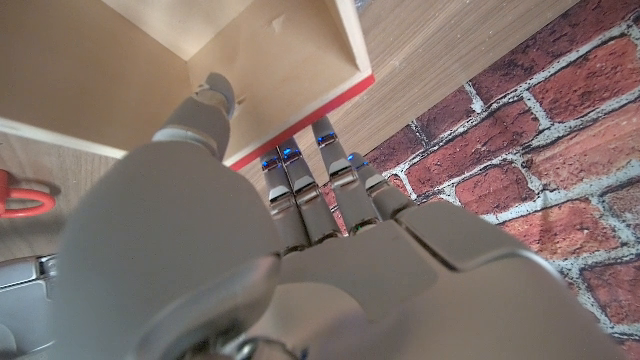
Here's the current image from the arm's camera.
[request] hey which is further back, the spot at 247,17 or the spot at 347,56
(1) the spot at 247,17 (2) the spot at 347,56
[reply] (1)
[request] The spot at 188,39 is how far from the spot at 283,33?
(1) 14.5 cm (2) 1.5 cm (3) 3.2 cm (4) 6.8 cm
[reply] (4)
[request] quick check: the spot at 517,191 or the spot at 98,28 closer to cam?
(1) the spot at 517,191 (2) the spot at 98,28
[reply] (2)
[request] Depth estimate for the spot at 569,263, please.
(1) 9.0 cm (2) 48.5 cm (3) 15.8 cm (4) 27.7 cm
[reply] (4)
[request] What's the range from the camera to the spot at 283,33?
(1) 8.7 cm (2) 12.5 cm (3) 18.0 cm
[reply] (2)
